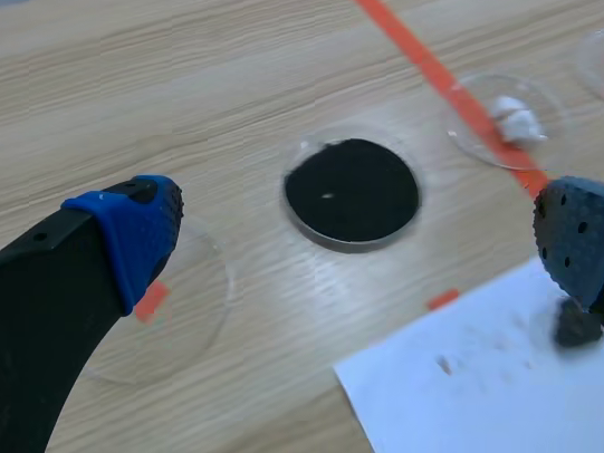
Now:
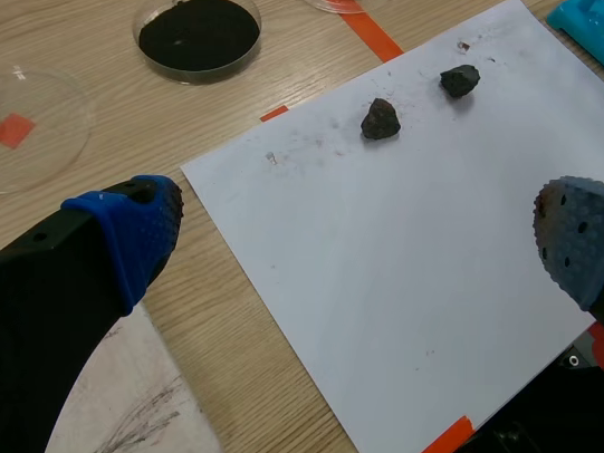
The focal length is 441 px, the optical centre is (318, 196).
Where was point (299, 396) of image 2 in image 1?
out of view
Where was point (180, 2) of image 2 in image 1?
[329, 145]
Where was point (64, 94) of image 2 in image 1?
[201, 253]
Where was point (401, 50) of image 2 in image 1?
hidden
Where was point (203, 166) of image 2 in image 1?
[360, 367]
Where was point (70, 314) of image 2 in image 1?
on the gripper
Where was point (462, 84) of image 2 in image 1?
out of view
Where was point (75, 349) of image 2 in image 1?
on the gripper
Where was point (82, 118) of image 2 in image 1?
[220, 287]
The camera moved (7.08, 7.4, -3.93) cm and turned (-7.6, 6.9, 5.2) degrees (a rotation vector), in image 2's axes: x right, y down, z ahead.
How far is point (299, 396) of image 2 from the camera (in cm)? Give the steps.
Same point in image 1: out of view, so can't triangulate
Depth by eye ≈ 21.6 cm
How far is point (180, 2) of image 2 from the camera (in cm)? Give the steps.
Same point in image 1: (329, 145)
Lens distortion: small
Corrected for the turn = (329, 145) rotated by (7.6, -6.9, -5.2) degrees = (268, 86)
Shift in x = 268 − 180 = 88 px
Pixels from centre = 268 − 318 = -50 px
Depth = (focal length × move right − pixels from centre × move ahead) ÷ shift = (441 × 7.08 − (-50) × (-3.93)) ÷ 88 = (3122.28 − 196.5) ÷ 88 = 2925.78 ÷ 88 = 33.2 cm
